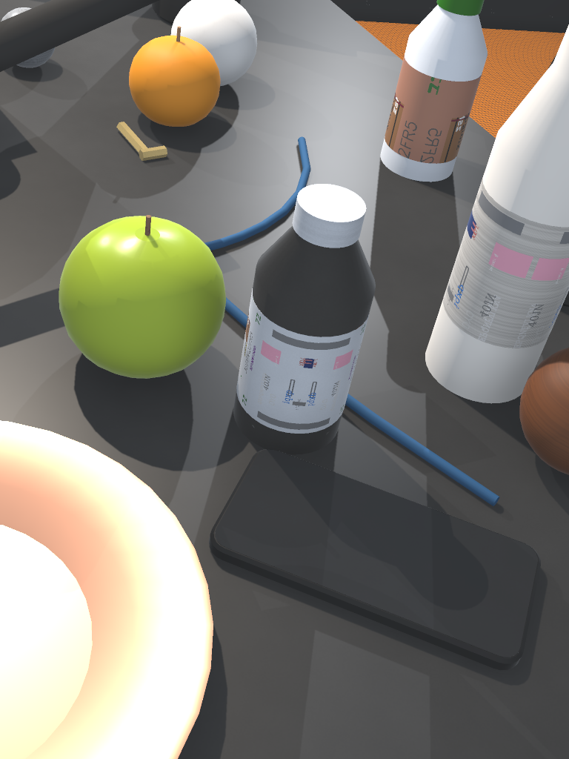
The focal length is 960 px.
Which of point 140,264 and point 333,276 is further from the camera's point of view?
point 140,264

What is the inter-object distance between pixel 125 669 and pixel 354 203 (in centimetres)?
21.2

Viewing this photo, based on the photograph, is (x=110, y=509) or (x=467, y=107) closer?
(x=110, y=509)

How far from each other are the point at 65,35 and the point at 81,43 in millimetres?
288

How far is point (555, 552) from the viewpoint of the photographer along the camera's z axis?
45.4 cm

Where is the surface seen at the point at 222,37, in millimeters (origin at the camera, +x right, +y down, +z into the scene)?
(-46, -252, 711)

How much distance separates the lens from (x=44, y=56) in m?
0.720

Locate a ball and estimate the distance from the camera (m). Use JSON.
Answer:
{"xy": [221, 34], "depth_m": 0.710}

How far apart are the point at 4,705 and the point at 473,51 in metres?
0.498

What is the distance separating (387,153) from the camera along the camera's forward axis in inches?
27.60

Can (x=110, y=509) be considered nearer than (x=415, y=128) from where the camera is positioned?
Yes

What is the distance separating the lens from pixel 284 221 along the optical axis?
63.0cm

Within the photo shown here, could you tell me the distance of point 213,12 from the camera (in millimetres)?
710

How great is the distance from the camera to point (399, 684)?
0.390 m

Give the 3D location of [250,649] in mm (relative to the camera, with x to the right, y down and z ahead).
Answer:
(-14, 110, 391)

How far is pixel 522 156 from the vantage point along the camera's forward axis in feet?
1.441

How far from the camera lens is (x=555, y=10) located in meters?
3.235

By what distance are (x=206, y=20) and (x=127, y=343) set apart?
0.355 metres
